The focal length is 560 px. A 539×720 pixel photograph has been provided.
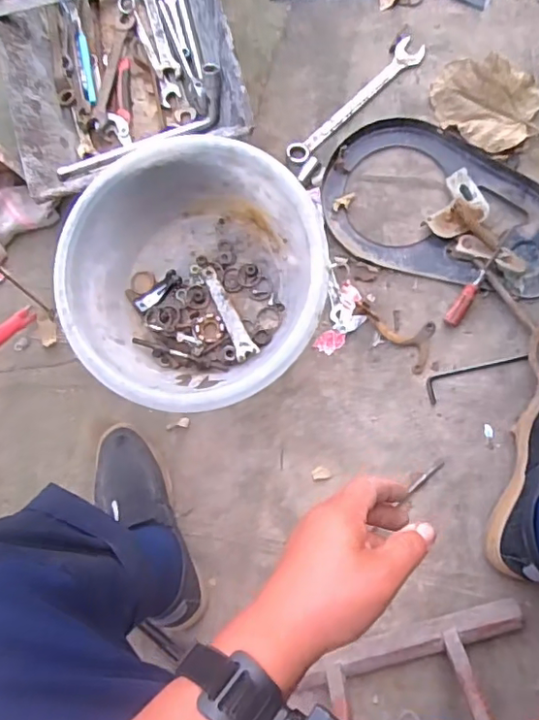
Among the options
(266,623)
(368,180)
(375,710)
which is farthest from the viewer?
(368,180)

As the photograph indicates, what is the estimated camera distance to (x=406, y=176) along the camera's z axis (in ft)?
2.57

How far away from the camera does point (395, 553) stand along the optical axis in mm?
361

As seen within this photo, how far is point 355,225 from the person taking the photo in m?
0.78

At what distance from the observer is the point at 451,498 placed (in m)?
0.73

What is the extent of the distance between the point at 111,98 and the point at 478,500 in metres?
0.75

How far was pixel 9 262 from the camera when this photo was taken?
81.6cm

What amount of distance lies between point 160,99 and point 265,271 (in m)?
0.30

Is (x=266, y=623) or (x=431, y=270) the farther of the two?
(x=431, y=270)

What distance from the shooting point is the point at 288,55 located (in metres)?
0.81

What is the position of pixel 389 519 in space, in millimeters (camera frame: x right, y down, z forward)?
(93, 124, 437)

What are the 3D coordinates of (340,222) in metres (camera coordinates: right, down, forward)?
(0.098, -0.189, 0.776)

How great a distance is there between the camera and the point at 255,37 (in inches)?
32.31

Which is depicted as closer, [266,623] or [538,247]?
[266,623]

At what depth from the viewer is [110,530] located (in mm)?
596

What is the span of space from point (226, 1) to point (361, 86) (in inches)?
9.65

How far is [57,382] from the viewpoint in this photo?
0.78m

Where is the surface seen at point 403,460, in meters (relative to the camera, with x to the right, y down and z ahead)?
(0.176, 0.131, 0.738)

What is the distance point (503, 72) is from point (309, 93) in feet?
0.84

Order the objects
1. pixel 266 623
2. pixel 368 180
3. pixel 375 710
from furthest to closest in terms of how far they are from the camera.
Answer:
1. pixel 368 180
2. pixel 375 710
3. pixel 266 623

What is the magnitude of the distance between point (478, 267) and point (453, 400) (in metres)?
0.18

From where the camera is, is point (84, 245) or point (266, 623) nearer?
point (266, 623)

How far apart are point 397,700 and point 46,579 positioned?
52.6cm
